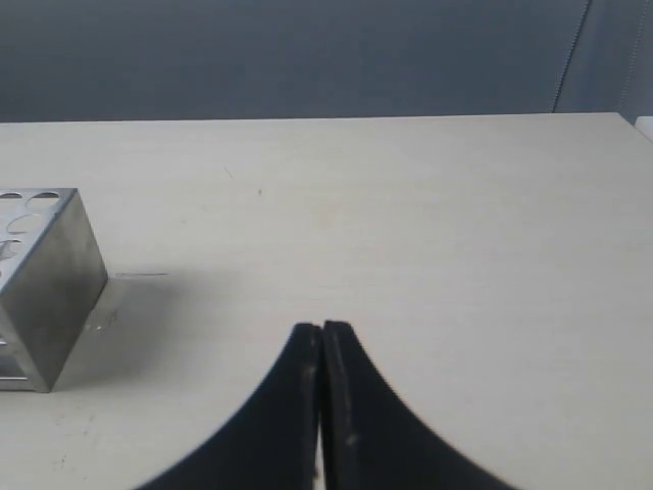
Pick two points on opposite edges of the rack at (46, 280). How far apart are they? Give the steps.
True size ≈ 13.1 cm
Edge pixels: (54, 188), (54, 386)
Size in pixels = 386 - 188 = 198 px
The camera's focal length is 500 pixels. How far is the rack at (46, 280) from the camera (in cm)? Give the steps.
Depth = focal length * true size / size in pixels = 500 * 13.1 / 198 = 33.1 cm
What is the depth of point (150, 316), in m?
0.372
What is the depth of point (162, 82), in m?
0.888
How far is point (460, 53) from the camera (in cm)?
82.8
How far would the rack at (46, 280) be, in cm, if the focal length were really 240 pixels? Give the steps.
Depth = focal length * true size / size in pixels = 240 * 13.1 / 198 = 15.9 cm
